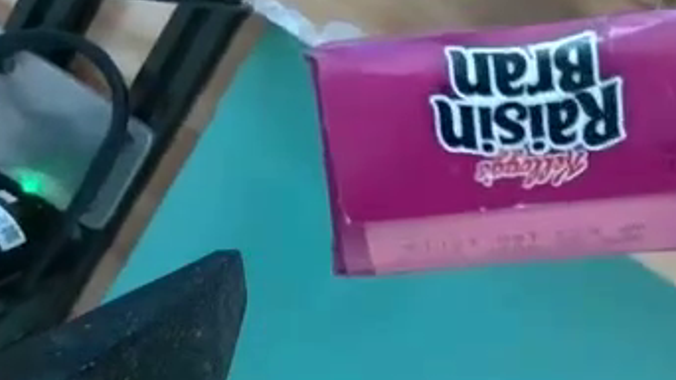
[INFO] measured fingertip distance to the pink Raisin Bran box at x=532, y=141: 2.5 centimeters
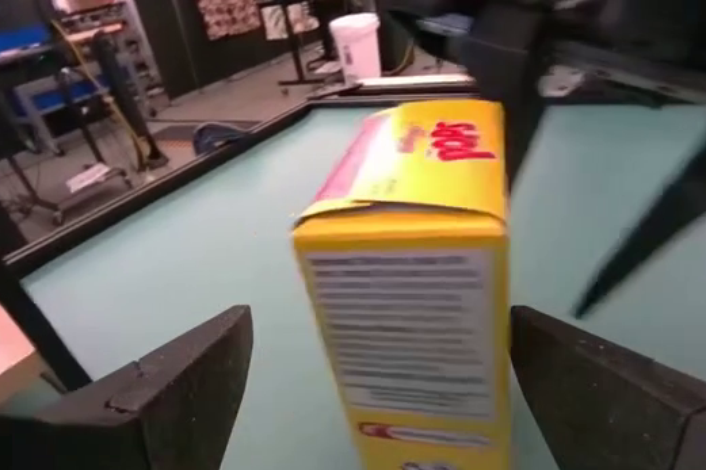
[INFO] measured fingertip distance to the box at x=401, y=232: 3.8 centimeters
